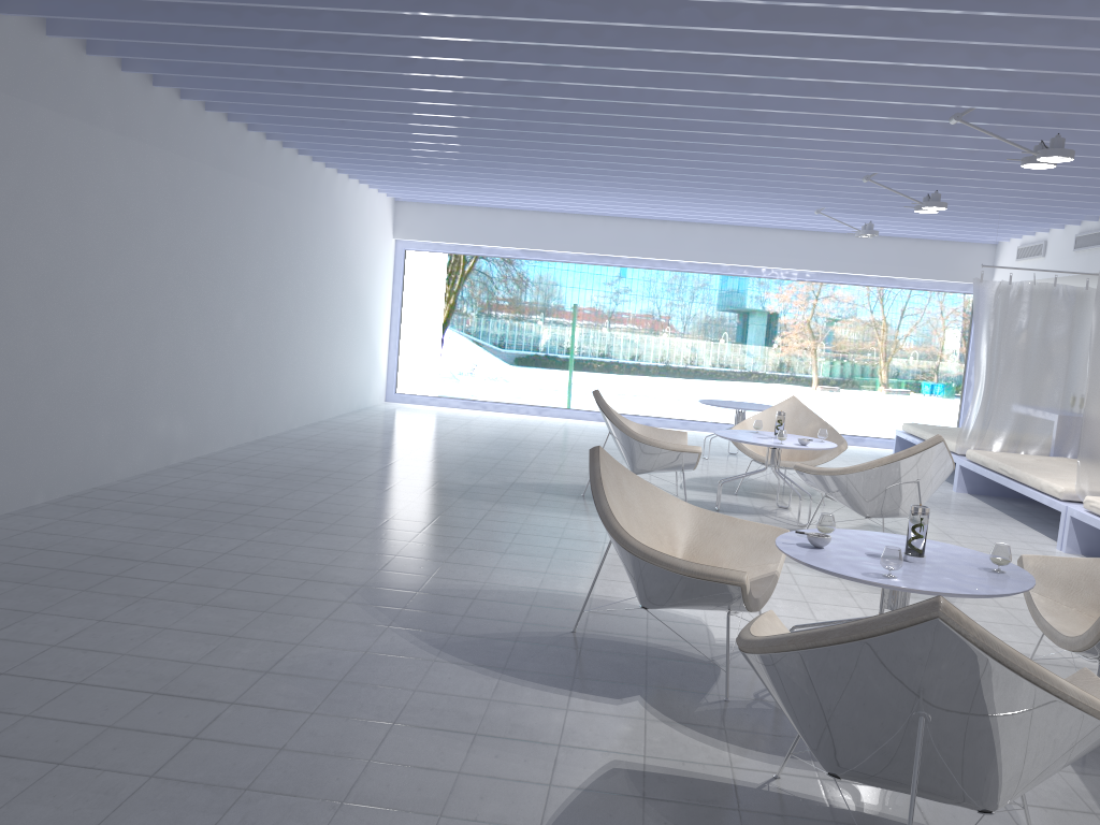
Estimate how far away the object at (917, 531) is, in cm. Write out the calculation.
Edges: (920, 504), (914, 557)
Actual size ≈ 17.6 cm
Size in pixels = √((920 - 914)² + (557 - 504)²) = 53 px
Focal length ≈ 950 px
Depth = focal length × actual size / size in pixels = 950 × 17.6 / 53 = 315.5 cm
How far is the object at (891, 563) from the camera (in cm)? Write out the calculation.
Edges: (891, 546), (891, 577)
Actual size ≈ 9.7 cm
Size in pixels = 577 - 546 = 31 px
Depth = focal length × actual size / size in pixels = 950 × 9.7 / 31 = 297.3 cm
